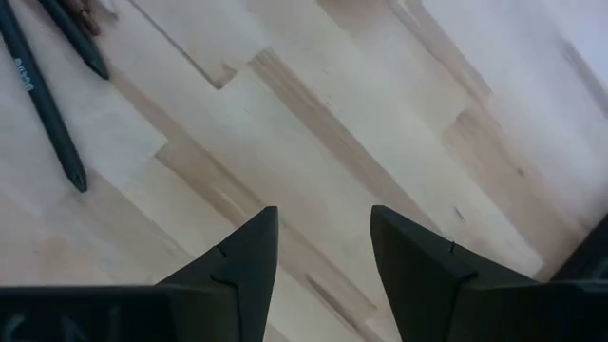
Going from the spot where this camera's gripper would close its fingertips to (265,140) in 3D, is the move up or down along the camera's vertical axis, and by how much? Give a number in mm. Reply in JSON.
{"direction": "up", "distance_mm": 40}

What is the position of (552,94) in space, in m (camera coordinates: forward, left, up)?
(0.239, -0.196, 0.061)

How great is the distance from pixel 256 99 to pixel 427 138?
0.423 feet

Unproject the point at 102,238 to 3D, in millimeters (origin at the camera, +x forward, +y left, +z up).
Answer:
(202, 133, -44)

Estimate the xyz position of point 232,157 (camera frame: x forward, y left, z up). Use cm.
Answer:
(21.1, 4.8, 1.0)

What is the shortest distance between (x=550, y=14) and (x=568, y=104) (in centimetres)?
7.0

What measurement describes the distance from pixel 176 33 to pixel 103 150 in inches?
3.51

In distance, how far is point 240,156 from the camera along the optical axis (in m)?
0.211

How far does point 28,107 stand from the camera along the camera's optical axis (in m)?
0.189

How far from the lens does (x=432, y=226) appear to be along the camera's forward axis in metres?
0.236

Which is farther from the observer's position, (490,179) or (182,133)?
(490,179)

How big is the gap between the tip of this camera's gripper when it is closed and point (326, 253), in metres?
0.124

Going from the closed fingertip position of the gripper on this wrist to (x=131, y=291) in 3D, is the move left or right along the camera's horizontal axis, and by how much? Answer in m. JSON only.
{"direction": "left", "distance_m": 0.030}

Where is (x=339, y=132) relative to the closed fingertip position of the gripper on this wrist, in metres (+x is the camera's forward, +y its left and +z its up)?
(0.111, -0.016, 0.047)

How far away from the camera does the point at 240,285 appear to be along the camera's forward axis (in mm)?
62

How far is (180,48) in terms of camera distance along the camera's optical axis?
0.200 metres

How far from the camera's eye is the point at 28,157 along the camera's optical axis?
191mm

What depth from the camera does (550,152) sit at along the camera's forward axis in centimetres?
24.3

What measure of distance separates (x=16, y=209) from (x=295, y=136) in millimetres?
184

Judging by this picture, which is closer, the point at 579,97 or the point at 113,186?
the point at 113,186

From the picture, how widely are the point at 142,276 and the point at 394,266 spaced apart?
187 mm

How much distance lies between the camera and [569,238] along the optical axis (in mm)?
251

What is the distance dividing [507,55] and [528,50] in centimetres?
1.8

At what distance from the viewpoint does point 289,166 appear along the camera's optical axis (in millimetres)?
217

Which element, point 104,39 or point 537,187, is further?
point 537,187
